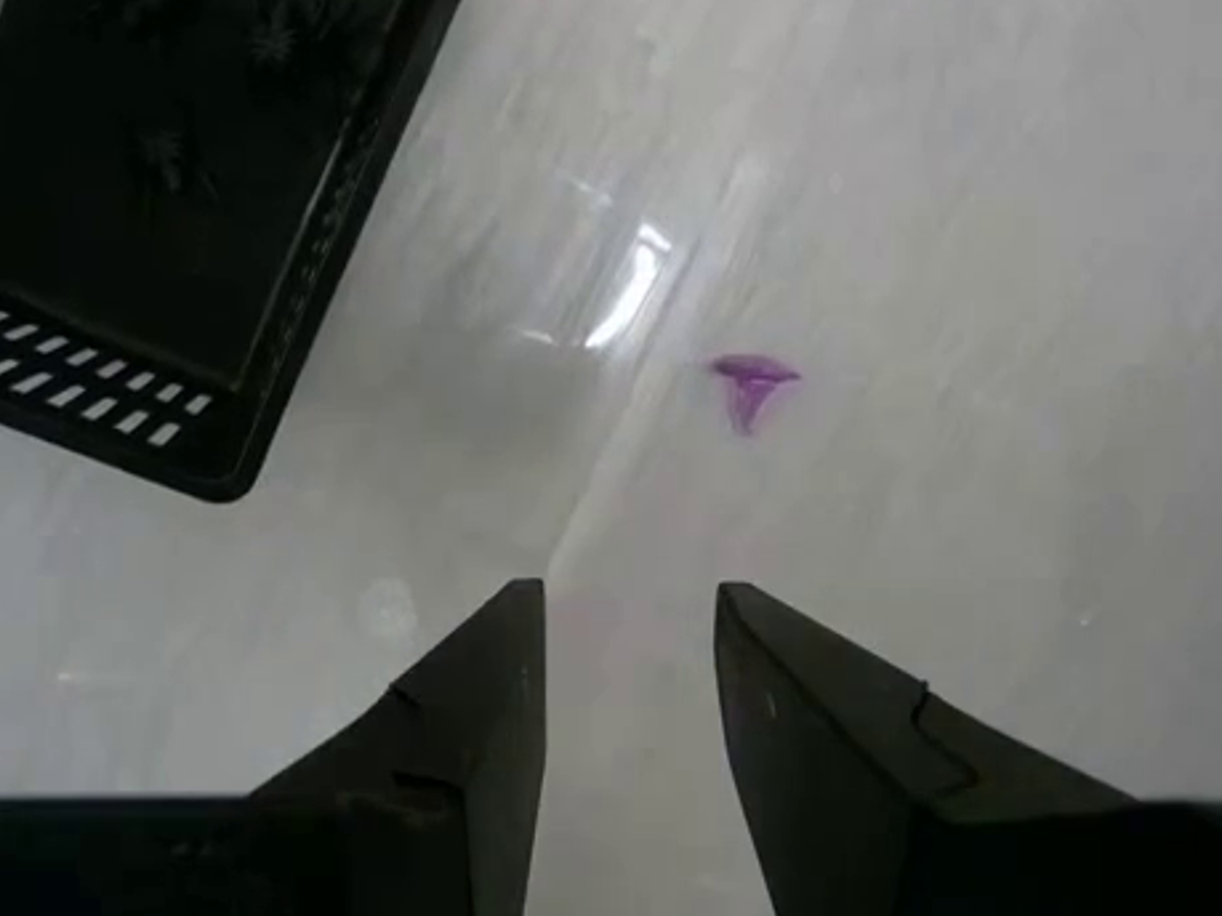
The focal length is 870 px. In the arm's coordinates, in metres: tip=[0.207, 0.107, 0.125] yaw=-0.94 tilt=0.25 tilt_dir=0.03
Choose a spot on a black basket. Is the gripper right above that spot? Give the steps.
Black basket: at (70, 198)
Where the gripper would land: (524, 472)
Offset right in the image ≈ -0.109 m
Offset up in the image ≈ 0.070 m
Image right, in the arm's axes = (cos(yaw), sin(yaw)) = (cos(-0.94), sin(-0.94)) = (0.590, -0.808)
Image up, in the arm's axes = (-sin(yaw), cos(yaw)) = (0.808, 0.590)
Move = offset right · image right + offset up · image up = -0.109 · (0.590, -0.808) + 0.070 · (0.808, 0.590) = (-0.008, 0.129) m
New position = tip + move = (0.207, 0.107) + (-0.008, 0.129) = (0.199, 0.236) m
Length of the move = √((-0.008)² + 0.129²) = 0.129 m
Lined up (within 0.02 m)? 0.129 ≥ 0.02, so no
